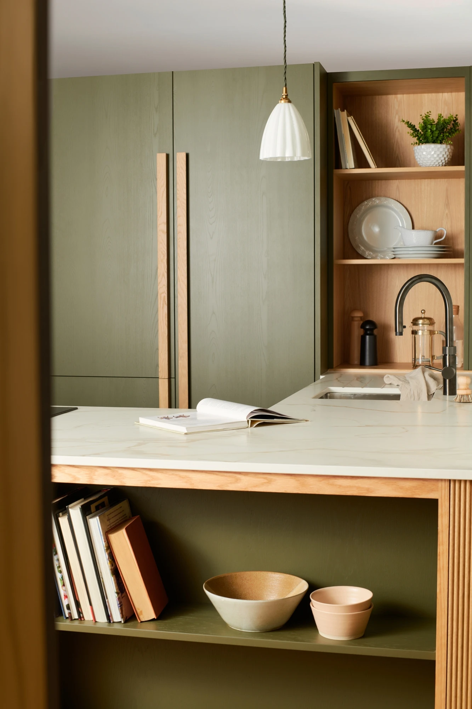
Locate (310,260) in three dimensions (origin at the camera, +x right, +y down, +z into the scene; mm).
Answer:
(323, -408, 3023)

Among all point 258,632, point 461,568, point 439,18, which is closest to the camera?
point 461,568

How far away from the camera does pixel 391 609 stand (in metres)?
1.56

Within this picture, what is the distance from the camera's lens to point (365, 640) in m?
1.44

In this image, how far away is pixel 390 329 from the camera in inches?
140

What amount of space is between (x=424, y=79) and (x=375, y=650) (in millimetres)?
2581

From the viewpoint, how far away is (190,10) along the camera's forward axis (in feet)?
9.67

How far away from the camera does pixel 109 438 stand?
1568 millimetres

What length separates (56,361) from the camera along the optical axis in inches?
131

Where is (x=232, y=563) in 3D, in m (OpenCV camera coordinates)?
(-0.01, 0.50, 1.67)

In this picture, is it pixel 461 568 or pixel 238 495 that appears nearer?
pixel 461 568

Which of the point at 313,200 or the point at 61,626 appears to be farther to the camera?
the point at 313,200

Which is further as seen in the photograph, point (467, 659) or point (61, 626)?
point (61, 626)

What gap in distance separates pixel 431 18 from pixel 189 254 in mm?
1435

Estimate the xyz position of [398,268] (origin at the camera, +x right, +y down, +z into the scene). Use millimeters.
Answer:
(823, -437, 3531)

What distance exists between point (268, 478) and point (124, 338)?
204cm

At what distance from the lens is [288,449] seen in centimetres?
139

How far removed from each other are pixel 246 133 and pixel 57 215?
3.22ft

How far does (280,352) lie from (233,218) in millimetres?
635

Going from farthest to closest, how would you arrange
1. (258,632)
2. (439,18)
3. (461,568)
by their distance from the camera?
(439,18) → (258,632) → (461,568)

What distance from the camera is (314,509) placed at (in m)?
1.61

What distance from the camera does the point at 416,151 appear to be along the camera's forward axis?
3.21 meters

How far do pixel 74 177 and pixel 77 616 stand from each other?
7.36 ft
